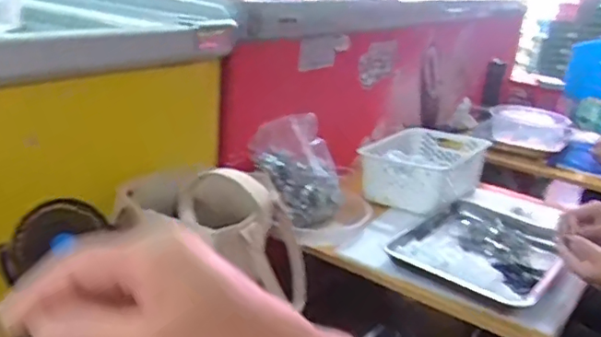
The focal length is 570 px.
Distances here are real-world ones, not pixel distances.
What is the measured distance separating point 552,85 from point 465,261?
176.1 cm

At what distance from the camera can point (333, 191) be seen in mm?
1148

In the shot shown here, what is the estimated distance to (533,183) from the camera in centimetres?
174.5

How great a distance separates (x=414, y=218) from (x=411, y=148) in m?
0.296

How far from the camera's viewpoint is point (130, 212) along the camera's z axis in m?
0.735

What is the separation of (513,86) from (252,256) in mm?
2044

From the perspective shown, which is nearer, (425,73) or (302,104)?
(302,104)

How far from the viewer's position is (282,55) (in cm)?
120.9

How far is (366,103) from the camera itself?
1.413 metres

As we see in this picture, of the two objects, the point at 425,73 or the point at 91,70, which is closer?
the point at 91,70

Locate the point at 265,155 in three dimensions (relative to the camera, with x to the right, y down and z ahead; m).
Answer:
(-0.066, -0.026, 1.102)

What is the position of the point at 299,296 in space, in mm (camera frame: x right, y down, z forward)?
(-2, 185, 834)

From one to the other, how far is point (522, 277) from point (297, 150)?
1.528 ft

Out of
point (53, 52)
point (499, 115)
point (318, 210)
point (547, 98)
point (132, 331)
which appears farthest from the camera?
point (547, 98)

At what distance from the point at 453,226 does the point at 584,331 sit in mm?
305

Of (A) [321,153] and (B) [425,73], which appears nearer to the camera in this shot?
(A) [321,153]

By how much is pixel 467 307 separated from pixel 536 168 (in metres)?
0.913

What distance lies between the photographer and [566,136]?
6.247ft

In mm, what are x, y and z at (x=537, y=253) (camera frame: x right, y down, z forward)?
(447, 160, 1082)

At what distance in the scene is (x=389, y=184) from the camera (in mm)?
1236

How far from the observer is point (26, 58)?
0.850 metres

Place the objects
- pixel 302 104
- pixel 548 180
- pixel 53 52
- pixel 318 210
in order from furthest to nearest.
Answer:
1. pixel 548 180
2. pixel 302 104
3. pixel 318 210
4. pixel 53 52

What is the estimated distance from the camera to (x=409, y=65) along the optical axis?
1.610 metres
